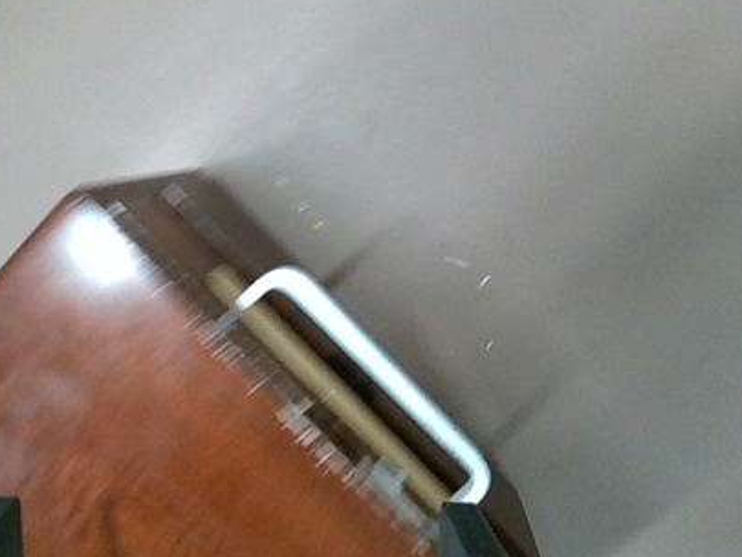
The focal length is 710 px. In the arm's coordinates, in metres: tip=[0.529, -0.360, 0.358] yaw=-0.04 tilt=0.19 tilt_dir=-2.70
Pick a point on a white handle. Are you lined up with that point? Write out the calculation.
White handle: at (294, 283)
Spot straight below the gripper: (325, 299)
Error right in the picture ≈ -0.016 m
Error up in the picture ≈ 0.008 m
Picture right, in the arm's axes = (cos(yaw), sin(yaw)) = (cos(-0.04), sin(-0.04)) = (0.999, -0.040)
Picture up, in the arm's axes = (-sin(yaw), cos(yaw)) = (0.040, 0.999)
Move = error right × picture right + error up × picture up = -0.016 × (0.999, -0.040) + 0.008 × (0.040, 0.999) = (-0.016, 0.009) m
Goal = tip + move = (0.529, -0.360) + (-0.016, 0.009) = (0.513, -0.351) m
Length of the move = √((-0.016)² + 0.009²) = 0.018 m
Lined up (within 0.02 m)? 0.018 < 0.02, so yes
